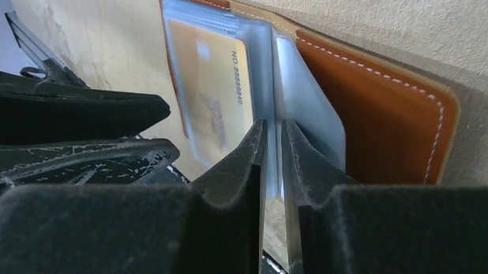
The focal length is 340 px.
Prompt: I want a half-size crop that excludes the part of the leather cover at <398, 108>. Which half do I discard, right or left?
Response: Right

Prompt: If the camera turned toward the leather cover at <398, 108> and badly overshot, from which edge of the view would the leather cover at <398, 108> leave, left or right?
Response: Left

